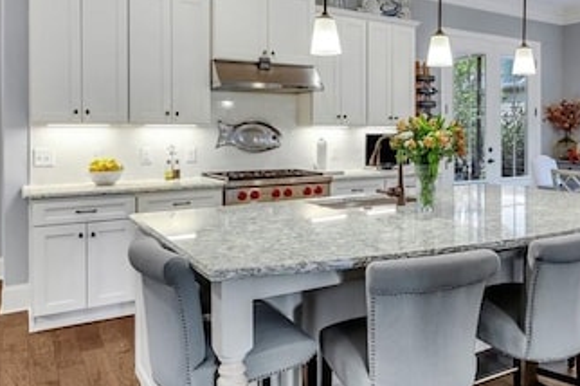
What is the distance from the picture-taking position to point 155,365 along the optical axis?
6.60 feet

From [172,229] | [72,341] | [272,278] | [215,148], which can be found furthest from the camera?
[215,148]

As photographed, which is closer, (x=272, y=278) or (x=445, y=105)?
(x=272, y=278)

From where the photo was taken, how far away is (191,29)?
4.32 meters

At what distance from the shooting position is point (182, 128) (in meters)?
4.66

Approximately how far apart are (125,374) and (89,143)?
1823mm

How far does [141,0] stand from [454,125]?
266 cm

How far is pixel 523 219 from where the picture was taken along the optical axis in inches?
90.9

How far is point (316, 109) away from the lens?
481 centimetres

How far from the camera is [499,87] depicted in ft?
20.0

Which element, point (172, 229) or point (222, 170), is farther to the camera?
point (222, 170)

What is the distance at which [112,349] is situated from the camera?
3.68 meters

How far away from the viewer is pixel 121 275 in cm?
413

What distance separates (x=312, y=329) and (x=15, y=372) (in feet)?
6.27

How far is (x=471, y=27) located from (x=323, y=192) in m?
2.84

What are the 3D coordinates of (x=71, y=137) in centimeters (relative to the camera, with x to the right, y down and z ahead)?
(-154, -42, 435)

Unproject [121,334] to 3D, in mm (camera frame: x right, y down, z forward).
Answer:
(-1029, 881, 3915)

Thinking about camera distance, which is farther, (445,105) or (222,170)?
(445,105)

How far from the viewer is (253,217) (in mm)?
2548

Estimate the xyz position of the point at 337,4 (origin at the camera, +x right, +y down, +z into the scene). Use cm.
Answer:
(44, -173, 495)

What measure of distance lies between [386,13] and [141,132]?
2.49 metres

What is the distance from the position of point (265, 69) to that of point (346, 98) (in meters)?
0.89

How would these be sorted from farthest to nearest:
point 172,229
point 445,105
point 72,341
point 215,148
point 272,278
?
point 445,105, point 215,148, point 72,341, point 172,229, point 272,278
